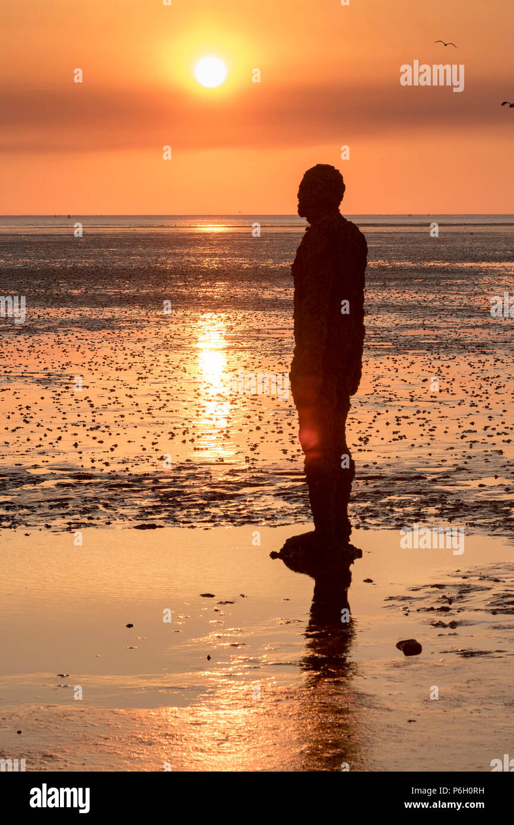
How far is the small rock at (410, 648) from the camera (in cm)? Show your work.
Opposite edges: (395, 646), (422, 646)
Actual span ≈ 30.7 cm
Span in pixels = 422 - 395 = 27 px
Focal length ≈ 1140 px
Depth = focal length · actual span / span in pixels = 1140 · 30.7 / 27 = 1296.2 cm
